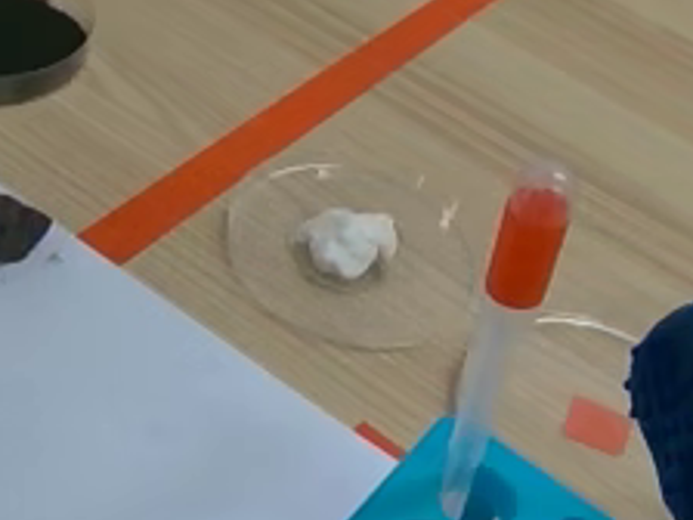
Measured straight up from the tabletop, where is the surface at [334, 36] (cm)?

0.0

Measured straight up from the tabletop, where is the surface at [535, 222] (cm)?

15.4

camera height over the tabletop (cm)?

28.6

